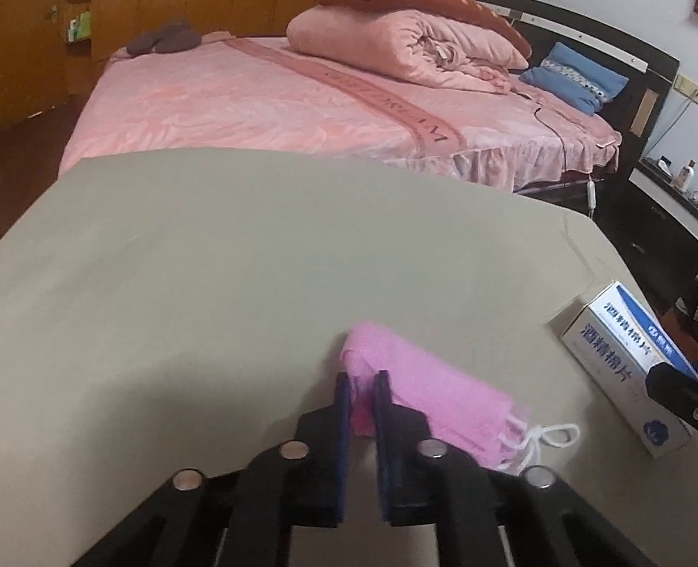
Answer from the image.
Operator: For this image, determine the depth of the beige-covered table located at (191, 275). Reply in plain English.
Robot: Looks like 17.6 cm.
Operator: Of the point at (112, 344) and the pink bed located at (276, 99), which one is farther from the camera? Reply in plain English.
Robot: It's the pink bed located at (276, 99).
Operator: I'd like to know which is nearer the camera: the folded pink face mask located at (435, 400) or the point at (394, 210). Reply in plain English.
Robot: I'd say the folded pink face mask located at (435, 400).
Operator: the camera and the point at (252, 433) more than 30 cm apart?
Robot: no
Operator: Say whether the point at (280, 6) sits closer to the lens than the point at (248, 207) does.
Robot: no
Operator: How much farther from the camera is the point at (71, 201) than the point at (423, 517)? Reply in plain English.
Robot: Estimated 15.0 cm.
Operator: Measure the straight-line distance from the beige-covered table located at (191, 275) to the pink bed located at (276, 99). Reply in plain English.
Robot: approx 54.9 cm
